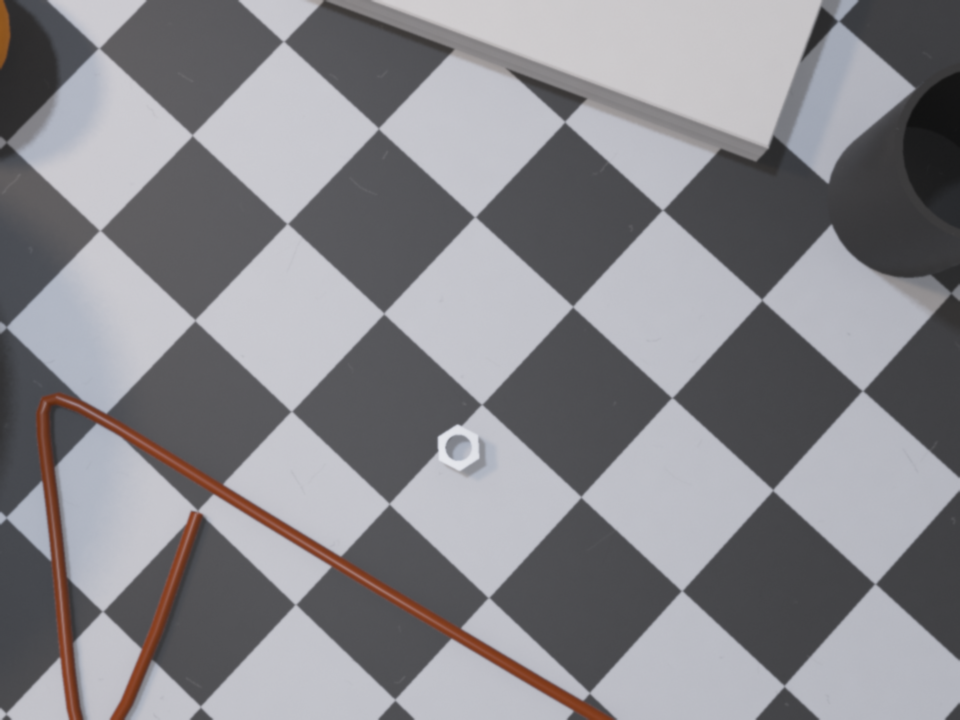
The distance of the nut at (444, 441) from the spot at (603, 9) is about 186 mm.
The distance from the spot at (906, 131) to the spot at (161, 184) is 312 mm.
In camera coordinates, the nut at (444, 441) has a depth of 440 mm.
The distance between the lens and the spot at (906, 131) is 454 mm.
